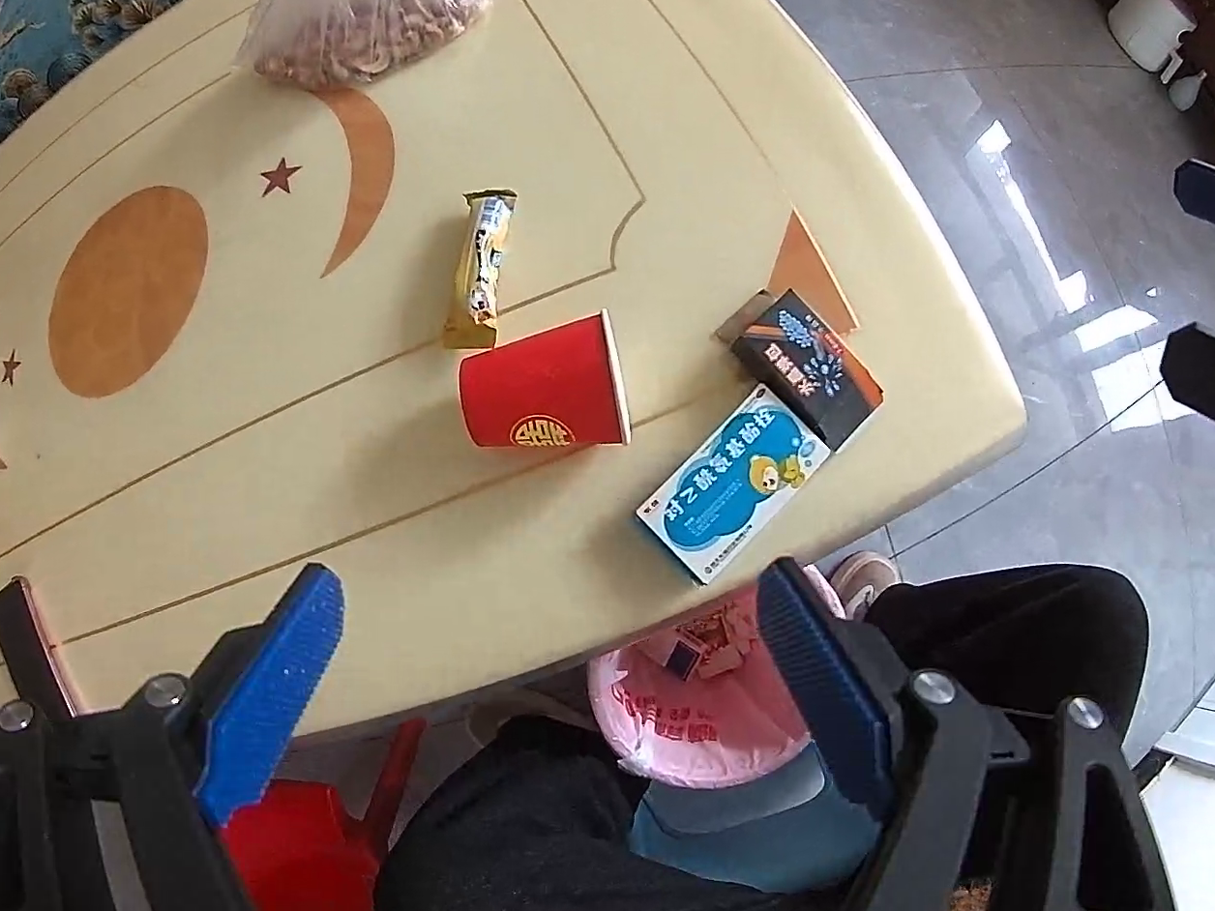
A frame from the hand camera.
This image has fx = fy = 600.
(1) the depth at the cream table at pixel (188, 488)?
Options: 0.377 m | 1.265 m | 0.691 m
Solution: 0.377 m
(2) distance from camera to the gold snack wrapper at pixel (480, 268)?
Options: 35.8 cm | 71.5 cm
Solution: 35.8 cm
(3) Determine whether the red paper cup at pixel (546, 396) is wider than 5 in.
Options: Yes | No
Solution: No
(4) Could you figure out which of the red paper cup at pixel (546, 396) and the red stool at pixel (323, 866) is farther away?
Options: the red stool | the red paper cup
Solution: the red stool
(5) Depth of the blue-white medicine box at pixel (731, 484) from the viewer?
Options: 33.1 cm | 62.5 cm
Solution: 33.1 cm
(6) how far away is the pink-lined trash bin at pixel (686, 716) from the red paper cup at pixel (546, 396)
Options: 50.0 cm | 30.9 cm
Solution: 50.0 cm
